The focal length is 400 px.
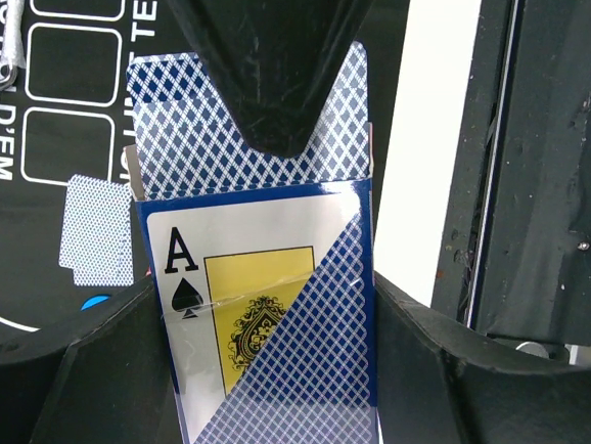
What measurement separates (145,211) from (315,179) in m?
0.049

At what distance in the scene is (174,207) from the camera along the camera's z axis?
0.369 ft

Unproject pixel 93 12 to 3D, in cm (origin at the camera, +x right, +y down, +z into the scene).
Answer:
(-18.8, -19.4, 36.9)

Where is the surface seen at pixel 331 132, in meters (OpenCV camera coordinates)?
(0.010, -0.026, 0.116)

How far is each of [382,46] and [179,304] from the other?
0.314m

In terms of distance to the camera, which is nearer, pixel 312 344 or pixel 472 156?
pixel 312 344

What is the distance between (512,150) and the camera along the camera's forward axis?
34.9cm

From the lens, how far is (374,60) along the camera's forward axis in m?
0.352

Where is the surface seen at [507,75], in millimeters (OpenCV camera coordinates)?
(180, -125, 345)

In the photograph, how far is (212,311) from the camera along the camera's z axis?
0.117m

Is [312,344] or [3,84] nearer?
[312,344]

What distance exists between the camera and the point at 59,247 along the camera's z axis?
38.9 centimetres

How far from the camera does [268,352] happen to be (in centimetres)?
11.8

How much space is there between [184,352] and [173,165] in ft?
0.194

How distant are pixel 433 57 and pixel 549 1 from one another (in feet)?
0.333

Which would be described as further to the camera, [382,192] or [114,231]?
[114,231]

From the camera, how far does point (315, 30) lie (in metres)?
0.073

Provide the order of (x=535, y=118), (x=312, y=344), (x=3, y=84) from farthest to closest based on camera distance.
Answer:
(x=3, y=84), (x=535, y=118), (x=312, y=344)

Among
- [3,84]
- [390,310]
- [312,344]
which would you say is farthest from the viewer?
[3,84]

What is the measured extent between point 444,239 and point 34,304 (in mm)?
404

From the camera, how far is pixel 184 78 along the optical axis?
0.113m

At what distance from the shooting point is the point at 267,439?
124 millimetres

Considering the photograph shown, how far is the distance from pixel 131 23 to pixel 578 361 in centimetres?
50.3
